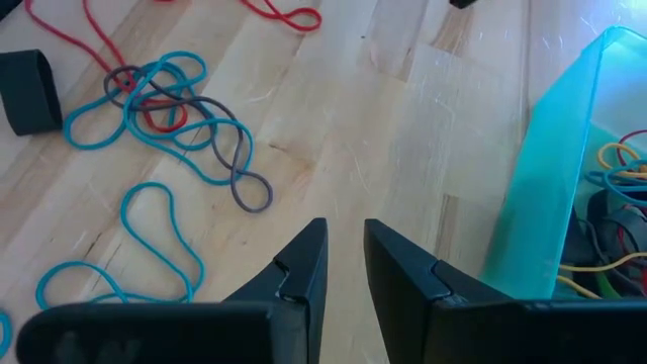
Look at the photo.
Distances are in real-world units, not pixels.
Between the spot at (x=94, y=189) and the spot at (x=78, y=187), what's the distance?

about 9 millimetres

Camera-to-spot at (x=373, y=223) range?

about 102 millimetres

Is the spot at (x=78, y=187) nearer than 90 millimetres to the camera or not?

no

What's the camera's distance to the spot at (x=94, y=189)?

about 184 millimetres

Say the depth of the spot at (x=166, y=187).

about 191 millimetres

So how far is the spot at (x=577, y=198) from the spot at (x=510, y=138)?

about 64 millimetres

